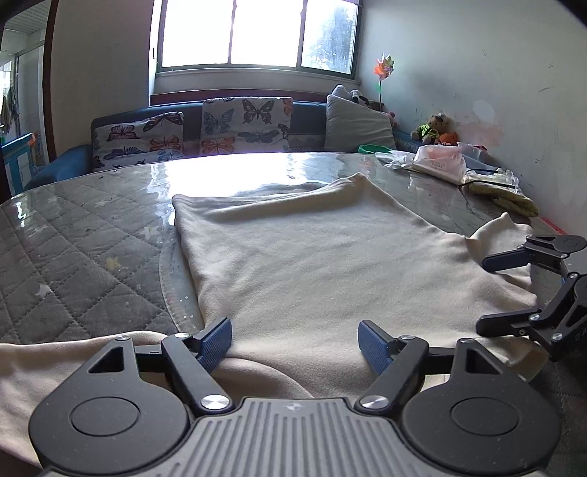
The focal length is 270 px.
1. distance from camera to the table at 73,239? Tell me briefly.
Somewhere near 23.7 cm.
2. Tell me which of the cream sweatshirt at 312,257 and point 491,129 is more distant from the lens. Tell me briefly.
That would be point 491,129.
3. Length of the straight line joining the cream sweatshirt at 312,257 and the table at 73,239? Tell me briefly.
27.2 cm or so.
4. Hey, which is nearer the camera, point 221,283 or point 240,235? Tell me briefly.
Pretty sure it's point 221,283.
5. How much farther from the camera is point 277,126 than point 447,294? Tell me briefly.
147.7 cm more distance.
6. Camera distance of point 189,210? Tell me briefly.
I'd say 28.3 cm.
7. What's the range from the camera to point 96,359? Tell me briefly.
It's about 7.1 cm away.
